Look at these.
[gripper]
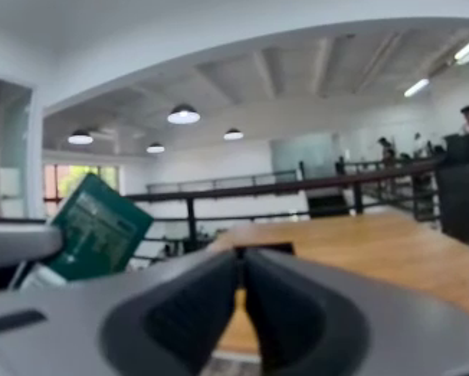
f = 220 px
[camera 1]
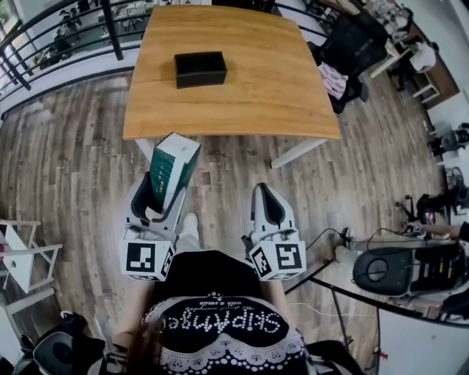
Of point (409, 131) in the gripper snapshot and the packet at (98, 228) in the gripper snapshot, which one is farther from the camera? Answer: point (409, 131) in the gripper snapshot
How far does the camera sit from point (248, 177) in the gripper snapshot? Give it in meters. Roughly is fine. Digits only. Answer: 6.8
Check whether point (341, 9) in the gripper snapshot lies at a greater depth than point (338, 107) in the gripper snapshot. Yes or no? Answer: No
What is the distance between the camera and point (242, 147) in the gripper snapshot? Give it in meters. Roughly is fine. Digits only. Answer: 6.9
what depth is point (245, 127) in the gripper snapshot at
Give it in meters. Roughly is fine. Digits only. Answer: 6.8
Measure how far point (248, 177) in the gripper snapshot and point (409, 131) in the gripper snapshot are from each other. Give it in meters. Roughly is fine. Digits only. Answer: 5.3
